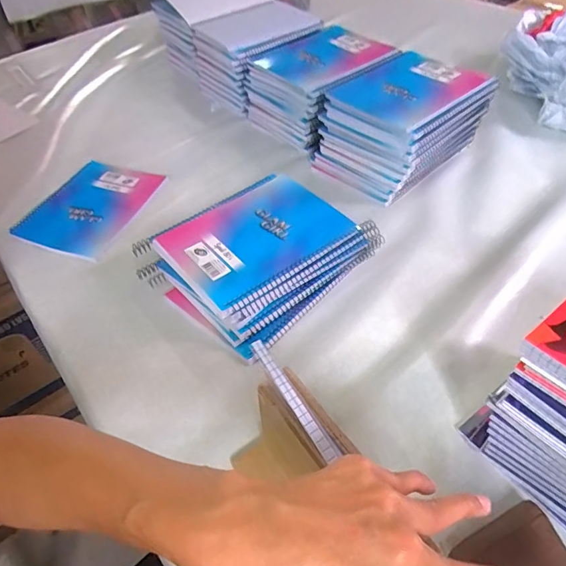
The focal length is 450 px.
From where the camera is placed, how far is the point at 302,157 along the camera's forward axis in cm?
76.4

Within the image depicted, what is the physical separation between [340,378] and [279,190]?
26.1cm

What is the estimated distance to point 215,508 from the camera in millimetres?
211

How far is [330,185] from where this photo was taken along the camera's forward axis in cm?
72.3

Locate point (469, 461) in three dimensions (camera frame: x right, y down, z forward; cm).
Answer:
(16.9, 16.2, 40.7)

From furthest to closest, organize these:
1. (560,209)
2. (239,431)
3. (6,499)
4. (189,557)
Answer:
(560,209) → (239,431) → (6,499) → (189,557)

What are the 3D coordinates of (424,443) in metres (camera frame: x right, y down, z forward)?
(0.132, 0.151, 0.419)

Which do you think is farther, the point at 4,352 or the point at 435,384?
the point at 4,352

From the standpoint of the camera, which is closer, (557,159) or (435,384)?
(435,384)

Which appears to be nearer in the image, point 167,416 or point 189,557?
point 189,557

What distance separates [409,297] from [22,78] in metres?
1.056

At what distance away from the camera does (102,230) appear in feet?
2.117

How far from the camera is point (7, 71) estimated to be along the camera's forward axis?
3.644ft

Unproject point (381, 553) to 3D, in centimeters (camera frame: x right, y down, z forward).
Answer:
(4.3, 11.7, 19.3)

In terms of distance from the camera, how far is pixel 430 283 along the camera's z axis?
550 mm

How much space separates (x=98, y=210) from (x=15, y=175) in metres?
0.266

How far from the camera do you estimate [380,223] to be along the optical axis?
63.5cm

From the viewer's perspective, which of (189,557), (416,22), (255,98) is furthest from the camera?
(416,22)

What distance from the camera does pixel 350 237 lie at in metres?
0.529

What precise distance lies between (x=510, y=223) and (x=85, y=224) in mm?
603

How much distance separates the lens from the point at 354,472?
0.224m

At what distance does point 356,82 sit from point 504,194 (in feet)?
0.907

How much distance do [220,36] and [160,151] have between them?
12.21 inches
